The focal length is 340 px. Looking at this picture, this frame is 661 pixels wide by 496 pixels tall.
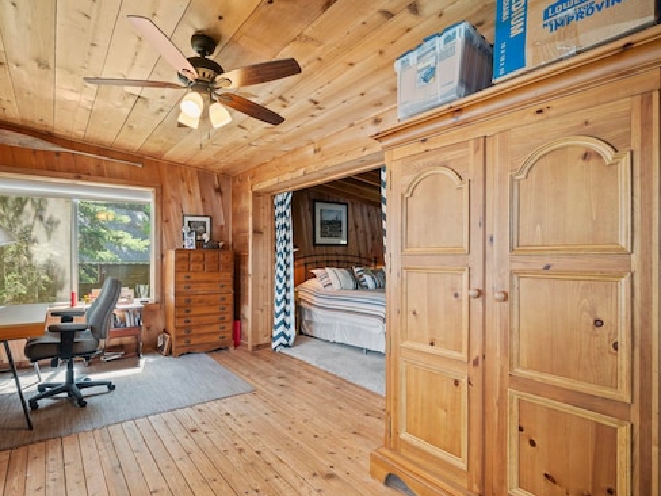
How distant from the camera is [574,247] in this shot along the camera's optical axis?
1.31 meters

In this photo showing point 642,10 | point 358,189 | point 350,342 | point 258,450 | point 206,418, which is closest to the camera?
point 642,10

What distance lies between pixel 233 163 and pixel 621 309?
3955 millimetres

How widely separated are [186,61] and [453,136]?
53.5 inches

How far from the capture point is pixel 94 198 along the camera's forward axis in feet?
12.7

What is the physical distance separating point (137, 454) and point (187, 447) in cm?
30

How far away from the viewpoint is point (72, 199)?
376cm

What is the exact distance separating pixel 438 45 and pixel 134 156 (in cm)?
384

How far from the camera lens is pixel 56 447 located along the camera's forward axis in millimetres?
1936

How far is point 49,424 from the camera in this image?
2187 mm

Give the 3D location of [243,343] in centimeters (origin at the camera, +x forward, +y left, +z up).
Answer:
(446, 121, -129)

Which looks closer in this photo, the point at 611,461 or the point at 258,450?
the point at 611,461

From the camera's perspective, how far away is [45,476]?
5.50 ft

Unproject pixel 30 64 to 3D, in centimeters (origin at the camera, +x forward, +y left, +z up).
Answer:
(218, 209, 127)

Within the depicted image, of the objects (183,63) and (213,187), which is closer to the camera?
(183,63)

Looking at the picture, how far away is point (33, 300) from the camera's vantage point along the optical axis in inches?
137

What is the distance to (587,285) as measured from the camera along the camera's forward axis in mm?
1286

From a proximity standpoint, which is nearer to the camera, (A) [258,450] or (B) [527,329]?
(B) [527,329]

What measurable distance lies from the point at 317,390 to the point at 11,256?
3.62 metres

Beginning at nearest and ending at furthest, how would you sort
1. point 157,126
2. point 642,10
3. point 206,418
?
point 642,10, point 206,418, point 157,126

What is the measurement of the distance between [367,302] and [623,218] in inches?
126

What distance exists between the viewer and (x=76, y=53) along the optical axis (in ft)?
6.69

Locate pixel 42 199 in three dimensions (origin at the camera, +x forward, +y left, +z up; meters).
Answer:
(3.59, 3.33, 0.55)
